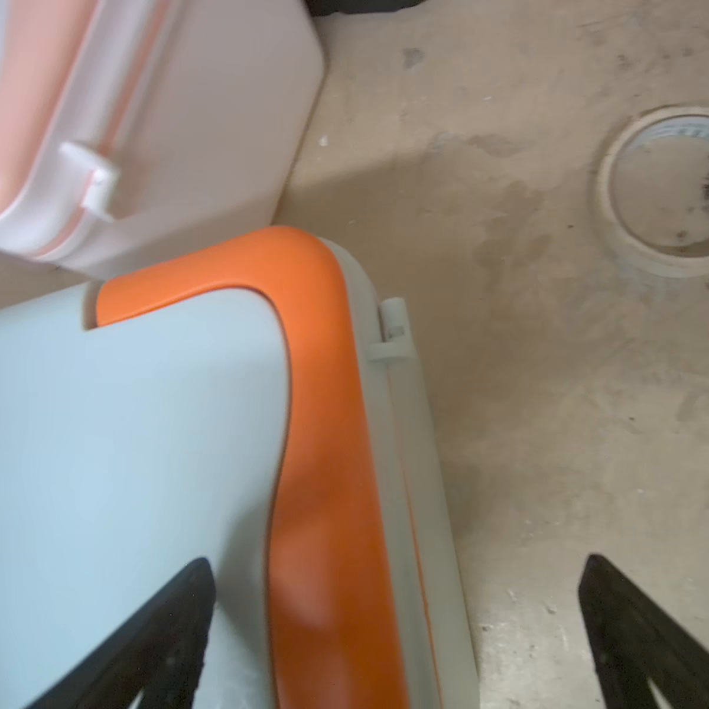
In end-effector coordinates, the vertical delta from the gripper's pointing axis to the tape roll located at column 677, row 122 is 3.8 inches up.
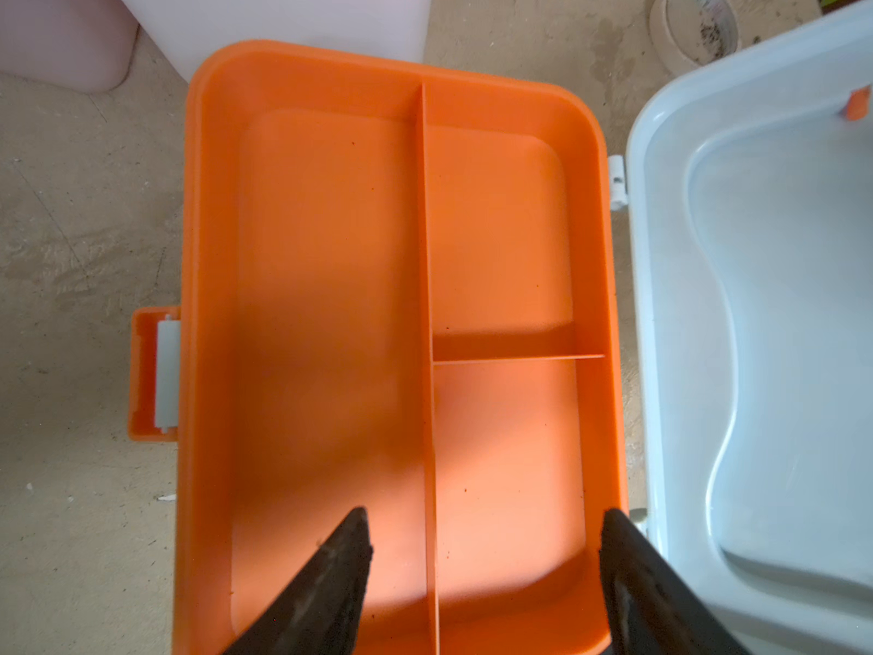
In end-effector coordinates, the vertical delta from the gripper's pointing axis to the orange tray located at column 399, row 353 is 0.5 inches up.
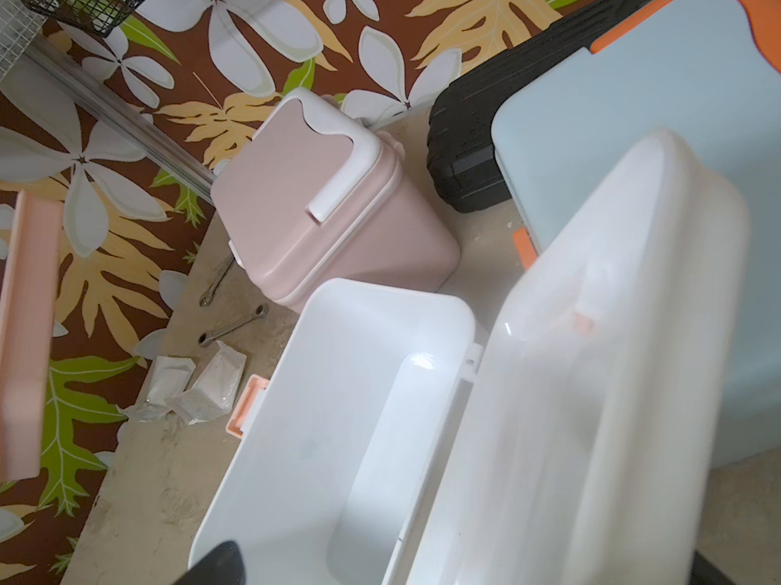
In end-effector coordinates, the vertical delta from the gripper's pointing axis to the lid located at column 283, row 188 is 1.1 inches up.
